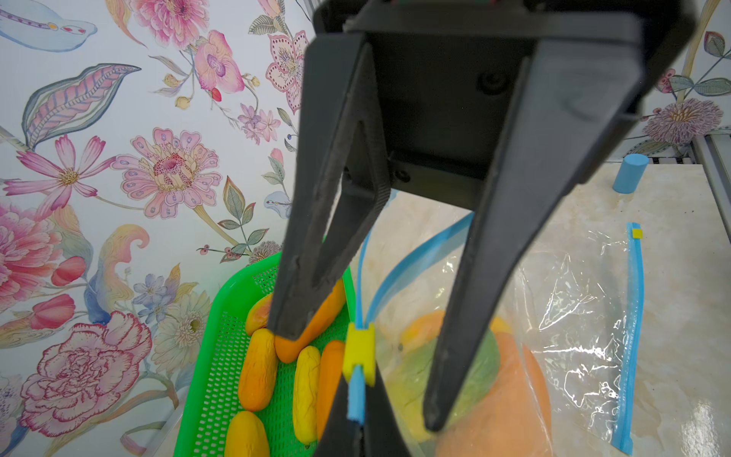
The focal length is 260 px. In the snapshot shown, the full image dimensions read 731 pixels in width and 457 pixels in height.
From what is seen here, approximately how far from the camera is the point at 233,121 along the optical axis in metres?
0.513

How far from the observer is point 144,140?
1.316 feet

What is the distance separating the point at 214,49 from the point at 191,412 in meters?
0.551

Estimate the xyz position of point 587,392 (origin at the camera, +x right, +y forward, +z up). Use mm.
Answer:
(265, 301, -188)

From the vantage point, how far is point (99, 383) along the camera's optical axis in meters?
0.387

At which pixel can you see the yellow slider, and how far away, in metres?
[359, 352], 0.086 metres

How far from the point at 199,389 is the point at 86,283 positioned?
21.4 centimetres

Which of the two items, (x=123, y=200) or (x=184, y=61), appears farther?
(x=184, y=61)

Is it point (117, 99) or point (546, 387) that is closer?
point (546, 387)

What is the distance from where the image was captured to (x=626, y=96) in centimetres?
4.7

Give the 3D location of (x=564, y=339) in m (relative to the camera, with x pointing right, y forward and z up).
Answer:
(0.271, 0.341, -0.145)

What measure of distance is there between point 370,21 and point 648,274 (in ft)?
1.668

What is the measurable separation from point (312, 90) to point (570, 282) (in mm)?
470

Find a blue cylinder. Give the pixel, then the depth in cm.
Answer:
(631, 174), 42.3 cm

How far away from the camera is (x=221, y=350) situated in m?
0.419

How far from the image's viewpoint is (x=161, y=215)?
1.412 ft

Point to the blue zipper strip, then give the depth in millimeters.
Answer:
[355,395], 72 millimeters

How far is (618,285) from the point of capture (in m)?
0.362

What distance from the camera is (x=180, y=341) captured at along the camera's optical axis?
0.475m
